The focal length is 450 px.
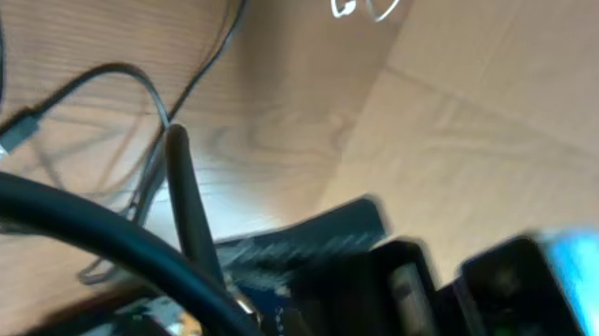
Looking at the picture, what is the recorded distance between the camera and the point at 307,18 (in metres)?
0.54

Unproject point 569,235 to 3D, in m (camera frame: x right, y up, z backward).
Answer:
(0.080, -0.020, -0.139)

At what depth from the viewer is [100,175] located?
1.204 feet

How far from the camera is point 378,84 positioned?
884 mm

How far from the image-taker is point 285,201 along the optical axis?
0.80m

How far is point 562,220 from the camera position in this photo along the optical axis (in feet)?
2.53

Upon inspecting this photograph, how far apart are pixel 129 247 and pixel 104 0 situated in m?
0.28

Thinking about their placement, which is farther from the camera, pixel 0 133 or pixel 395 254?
pixel 0 133

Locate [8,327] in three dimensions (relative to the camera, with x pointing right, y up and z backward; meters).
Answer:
(-0.251, -0.138, -0.356)

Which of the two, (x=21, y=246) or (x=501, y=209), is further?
(x=501, y=209)

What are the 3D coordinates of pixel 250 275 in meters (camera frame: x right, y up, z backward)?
(-0.021, -0.047, -0.191)

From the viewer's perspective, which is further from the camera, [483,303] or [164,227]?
[164,227]

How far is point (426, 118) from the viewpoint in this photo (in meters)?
0.85

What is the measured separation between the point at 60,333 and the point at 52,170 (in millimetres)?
181

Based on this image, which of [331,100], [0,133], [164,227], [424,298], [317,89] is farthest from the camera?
[331,100]

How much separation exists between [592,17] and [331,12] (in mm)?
428

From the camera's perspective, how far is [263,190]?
687 mm

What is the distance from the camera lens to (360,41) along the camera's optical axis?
2.378 ft

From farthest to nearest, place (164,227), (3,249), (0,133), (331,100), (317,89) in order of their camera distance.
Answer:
(331,100) > (317,89) > (164,227) > (3,249) > (0,133)

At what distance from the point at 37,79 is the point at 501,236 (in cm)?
77.5

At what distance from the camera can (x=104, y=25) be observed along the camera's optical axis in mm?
299

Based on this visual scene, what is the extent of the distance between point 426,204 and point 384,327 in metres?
0.71

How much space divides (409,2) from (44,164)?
2.310 feet
